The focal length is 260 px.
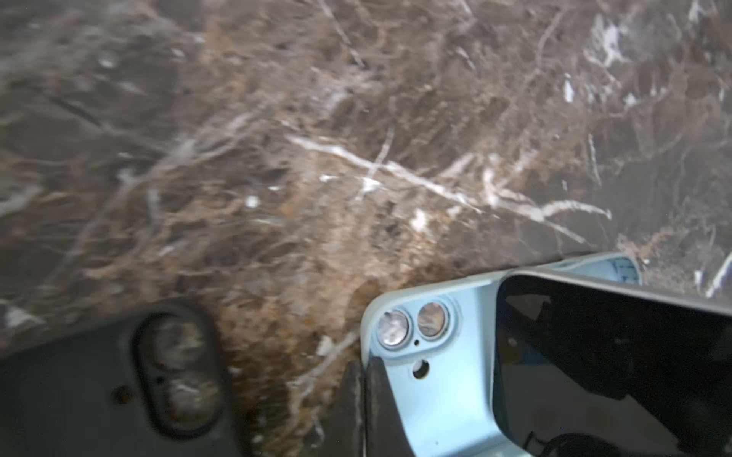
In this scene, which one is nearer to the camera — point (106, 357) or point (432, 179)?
point (106, 357)

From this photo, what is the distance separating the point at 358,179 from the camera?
10.6 centimetres

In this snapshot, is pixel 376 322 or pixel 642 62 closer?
pixel 376 322

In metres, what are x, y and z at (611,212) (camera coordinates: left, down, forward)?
(-0.138, -0.008, 0.143)

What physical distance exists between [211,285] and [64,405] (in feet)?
0.159

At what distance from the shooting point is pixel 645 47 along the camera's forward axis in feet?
0.517

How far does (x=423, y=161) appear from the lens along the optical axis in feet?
0.375

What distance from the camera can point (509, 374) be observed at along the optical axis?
107mm

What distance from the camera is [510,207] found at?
0.410 ft

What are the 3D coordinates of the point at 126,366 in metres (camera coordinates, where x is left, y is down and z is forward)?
(0.074, 0.040, 0.080)

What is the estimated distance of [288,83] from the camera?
0.331 feet

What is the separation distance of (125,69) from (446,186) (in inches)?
4.98

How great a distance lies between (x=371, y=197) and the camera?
107mm

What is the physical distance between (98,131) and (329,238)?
0.083 metres

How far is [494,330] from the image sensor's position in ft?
0.385

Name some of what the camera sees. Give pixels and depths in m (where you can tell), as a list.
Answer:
- black phone case (118, 395): 0.079 m
- dark screen (613, 355)

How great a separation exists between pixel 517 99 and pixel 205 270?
0.158 meters
